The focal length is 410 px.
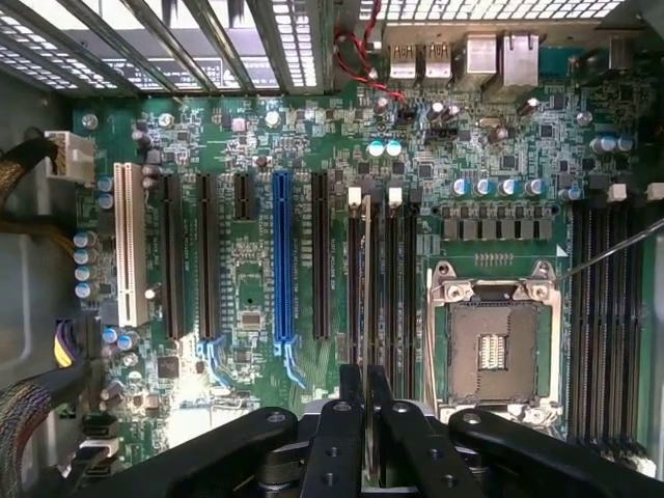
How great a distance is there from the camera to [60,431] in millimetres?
222

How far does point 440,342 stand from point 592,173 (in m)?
0.126

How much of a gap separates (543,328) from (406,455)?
0.175 meters

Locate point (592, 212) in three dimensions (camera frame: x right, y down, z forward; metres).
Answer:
(0.143, -0.023, 0.220)

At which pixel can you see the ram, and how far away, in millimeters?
(365, 301), 225 millimeters

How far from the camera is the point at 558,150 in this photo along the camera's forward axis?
0.730 ft

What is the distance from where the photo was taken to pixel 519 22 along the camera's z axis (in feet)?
0.599

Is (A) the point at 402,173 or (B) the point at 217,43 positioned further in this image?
(A) the point at 402,173

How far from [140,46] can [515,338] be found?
231 millimetres

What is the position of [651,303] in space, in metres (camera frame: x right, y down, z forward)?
(0.179, 0.028, 0.226)

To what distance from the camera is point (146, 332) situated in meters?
0.228

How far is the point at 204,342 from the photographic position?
216 millimetres

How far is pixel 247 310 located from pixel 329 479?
159 millimetres

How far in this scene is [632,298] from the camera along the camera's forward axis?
0.224 meters

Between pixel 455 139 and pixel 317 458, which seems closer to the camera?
pixel 317 458

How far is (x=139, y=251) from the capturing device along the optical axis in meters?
0.217

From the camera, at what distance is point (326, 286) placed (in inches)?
8.73

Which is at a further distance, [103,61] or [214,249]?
[214,249]

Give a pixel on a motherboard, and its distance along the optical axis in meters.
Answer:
[250,301], 0.227 meters
